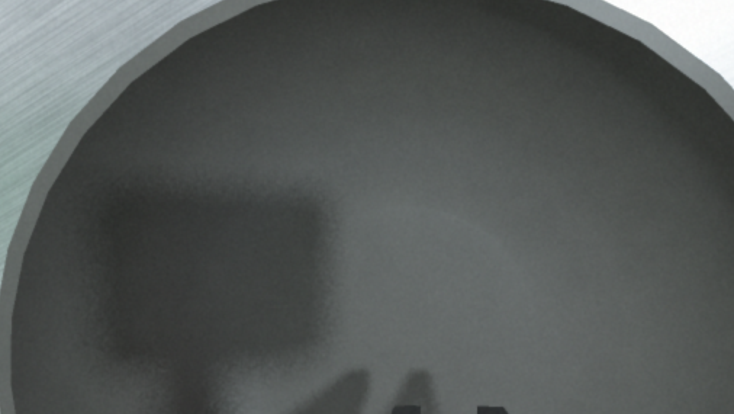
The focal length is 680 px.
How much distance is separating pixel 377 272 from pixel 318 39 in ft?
0.172

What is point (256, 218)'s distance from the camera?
5.75 inches

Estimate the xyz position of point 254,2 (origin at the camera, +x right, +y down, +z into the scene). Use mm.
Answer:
(-18, -32, 106)

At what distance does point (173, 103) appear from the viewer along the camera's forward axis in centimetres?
12.1

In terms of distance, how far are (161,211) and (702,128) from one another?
100 mm

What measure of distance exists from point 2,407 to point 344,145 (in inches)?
3.16

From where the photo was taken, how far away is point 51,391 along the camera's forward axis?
0.422 feet

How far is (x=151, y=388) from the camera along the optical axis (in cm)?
14.4

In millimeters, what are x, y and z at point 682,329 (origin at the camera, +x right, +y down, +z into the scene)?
(61, 24, 132)

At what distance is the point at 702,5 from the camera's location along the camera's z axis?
136 millimetres

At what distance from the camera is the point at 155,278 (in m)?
0.141

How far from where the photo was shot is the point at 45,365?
12.7 centimetres

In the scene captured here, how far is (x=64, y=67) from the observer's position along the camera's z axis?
0.494 ft

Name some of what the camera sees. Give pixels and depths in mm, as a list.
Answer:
- bowl (414, 243): 145 mm
